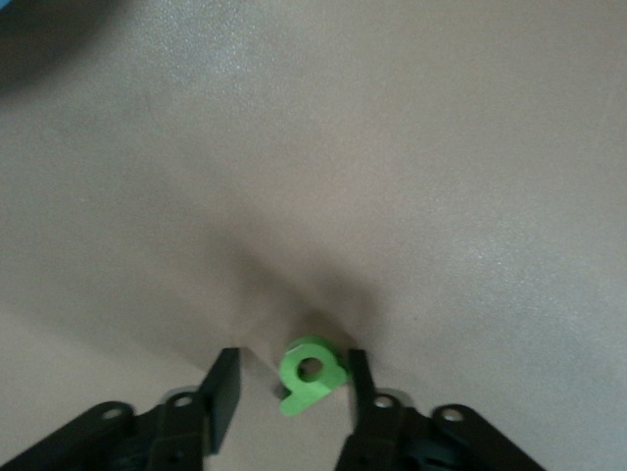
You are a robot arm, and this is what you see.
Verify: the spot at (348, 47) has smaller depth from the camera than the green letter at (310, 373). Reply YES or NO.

YES

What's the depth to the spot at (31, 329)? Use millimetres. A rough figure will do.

approximately 157 mm

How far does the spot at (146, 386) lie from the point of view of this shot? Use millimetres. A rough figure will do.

approximately 161 mm

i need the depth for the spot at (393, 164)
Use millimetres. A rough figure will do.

approximately 139 mm

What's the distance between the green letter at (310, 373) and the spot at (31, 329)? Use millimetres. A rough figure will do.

approximately 117 mm

